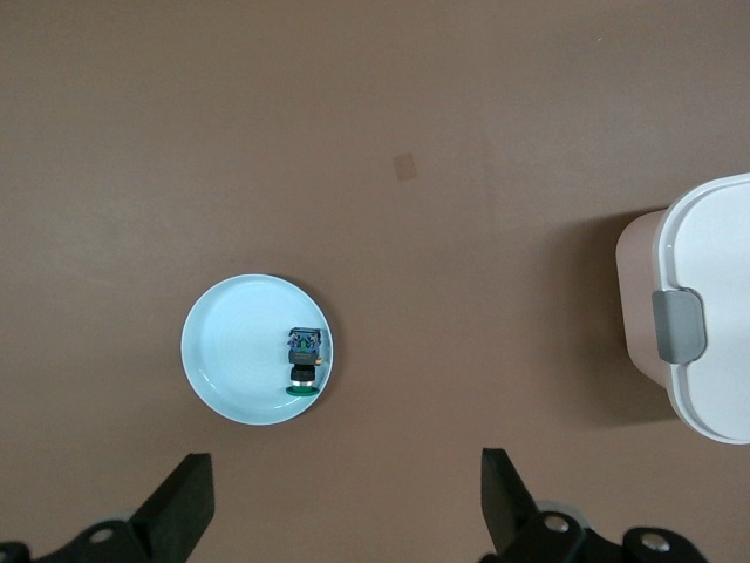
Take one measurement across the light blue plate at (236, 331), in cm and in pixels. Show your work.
True size ≈ 18.2 cm
Opposite edges: (257, 275), (257, 424)
Size in the image = 424 − 275 = 149 px
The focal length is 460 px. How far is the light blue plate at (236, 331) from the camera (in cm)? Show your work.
Distance from the camera = focal length × true size ÷ size in the image = 460 × 18.2 ÷ 149 = 56.2 cm
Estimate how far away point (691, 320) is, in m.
0.38
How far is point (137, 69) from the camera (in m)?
0.54
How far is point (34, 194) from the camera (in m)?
0.56
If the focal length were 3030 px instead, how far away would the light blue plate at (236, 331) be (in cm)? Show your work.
Distance from the camera = focal length × true size ÷ size in the image = 3030 × 18.2 ÷ 149 = 370.1 cm
